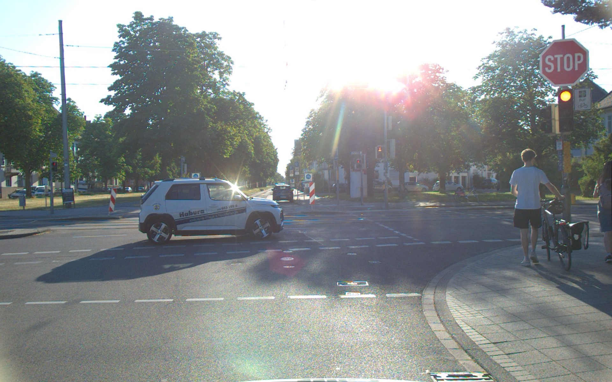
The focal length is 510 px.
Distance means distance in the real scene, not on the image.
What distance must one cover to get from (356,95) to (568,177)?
1014 inches

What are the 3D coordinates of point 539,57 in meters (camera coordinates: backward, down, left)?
(-10.40, -2.52, -4.61)

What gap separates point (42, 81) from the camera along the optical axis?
68161mm

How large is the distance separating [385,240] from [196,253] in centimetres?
470

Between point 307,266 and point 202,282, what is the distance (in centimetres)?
208

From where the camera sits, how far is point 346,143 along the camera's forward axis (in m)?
37.7

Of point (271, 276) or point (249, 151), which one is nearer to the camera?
point (271, 276)

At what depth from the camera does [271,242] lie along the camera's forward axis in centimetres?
1297

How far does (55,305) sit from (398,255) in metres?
6.51

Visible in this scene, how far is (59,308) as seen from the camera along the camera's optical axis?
6528 mm

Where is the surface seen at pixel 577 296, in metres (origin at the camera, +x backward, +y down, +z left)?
(-6.41, 1.29, -3.32)

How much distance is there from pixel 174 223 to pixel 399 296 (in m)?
7.53

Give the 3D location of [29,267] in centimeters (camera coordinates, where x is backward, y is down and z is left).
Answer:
(-996, 148, 545)

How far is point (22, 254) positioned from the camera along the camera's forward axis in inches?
460

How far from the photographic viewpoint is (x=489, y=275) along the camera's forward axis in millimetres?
8183

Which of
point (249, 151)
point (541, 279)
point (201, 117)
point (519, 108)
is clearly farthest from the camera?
point (249, 151)

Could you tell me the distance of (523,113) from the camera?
112ft

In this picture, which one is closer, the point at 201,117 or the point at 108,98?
the point at 108,98

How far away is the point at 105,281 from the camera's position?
330 inches

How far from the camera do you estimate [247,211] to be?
13.4 metres

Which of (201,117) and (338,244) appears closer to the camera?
(338,244)

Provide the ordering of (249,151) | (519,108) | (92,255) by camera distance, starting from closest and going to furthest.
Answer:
(92,255) → (519,108) → (249,151)

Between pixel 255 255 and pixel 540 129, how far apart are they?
111 feet
